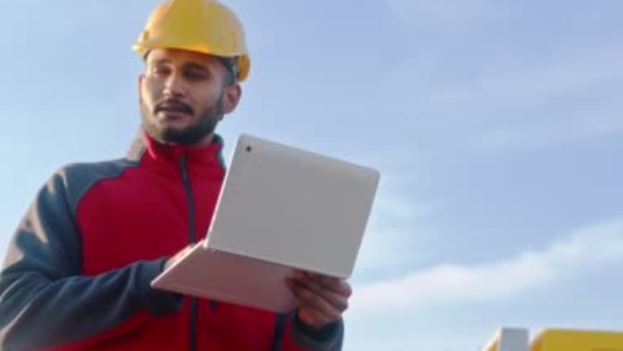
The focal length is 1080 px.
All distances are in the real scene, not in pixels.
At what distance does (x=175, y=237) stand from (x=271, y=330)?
0.35m

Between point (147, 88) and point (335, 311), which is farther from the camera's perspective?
point (147, 88)

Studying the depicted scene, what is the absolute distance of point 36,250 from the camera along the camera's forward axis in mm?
2737

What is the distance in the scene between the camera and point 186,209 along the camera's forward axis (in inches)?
114

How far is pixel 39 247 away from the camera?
9.01 ft

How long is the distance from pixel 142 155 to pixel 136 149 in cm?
6

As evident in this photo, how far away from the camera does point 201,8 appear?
3.06 m

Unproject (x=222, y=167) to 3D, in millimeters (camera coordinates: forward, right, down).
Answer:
(3084, -254, -23)

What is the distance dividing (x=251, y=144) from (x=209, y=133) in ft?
2.91

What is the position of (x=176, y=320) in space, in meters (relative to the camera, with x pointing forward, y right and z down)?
(2.69, -0.34, 0.36)

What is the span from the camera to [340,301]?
2.47 meters

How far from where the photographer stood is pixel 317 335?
8.81 ft

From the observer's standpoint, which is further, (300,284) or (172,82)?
(172,82)

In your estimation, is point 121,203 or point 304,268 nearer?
point 304,268

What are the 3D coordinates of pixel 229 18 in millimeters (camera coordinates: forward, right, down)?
(3104, -237, -450)

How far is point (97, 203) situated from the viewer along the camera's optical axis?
284 centimetres

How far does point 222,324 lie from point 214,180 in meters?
0.45

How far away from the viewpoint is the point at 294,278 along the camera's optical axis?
240 centimetres

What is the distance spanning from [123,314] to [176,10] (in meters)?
0.95

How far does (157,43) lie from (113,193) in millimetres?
433

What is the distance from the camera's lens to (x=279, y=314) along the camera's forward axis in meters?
2.86
